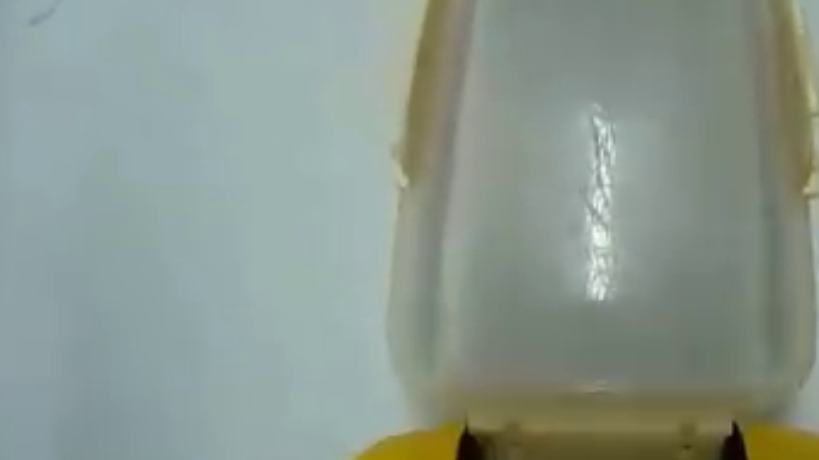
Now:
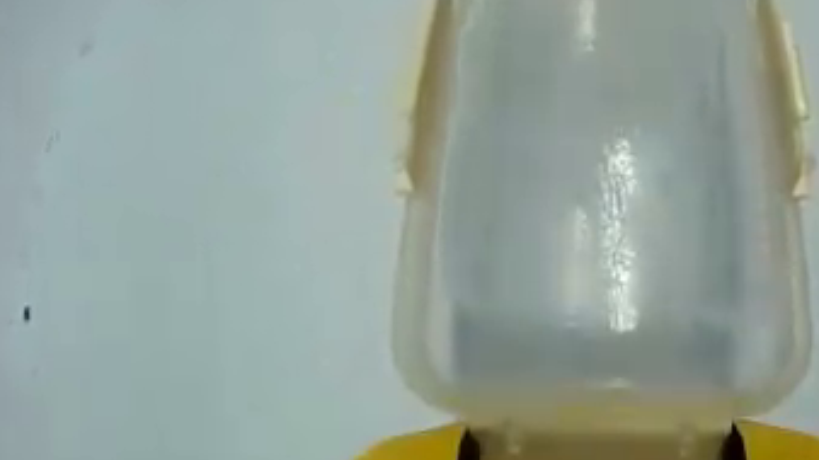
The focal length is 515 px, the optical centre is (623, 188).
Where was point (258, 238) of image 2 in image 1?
out of view
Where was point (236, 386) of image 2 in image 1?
out of view
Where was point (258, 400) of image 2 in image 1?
out of view
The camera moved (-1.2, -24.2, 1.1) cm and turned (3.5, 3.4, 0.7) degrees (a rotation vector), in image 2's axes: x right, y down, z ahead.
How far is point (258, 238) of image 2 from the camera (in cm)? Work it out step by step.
Same point in image 1: out of view, so can't triangulate
Estimated depth ≈ 20.0 cm
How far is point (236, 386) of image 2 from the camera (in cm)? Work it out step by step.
Same point in image 1: out of view, so can't triangulate
Estimated depth ≈ 17.4 cm
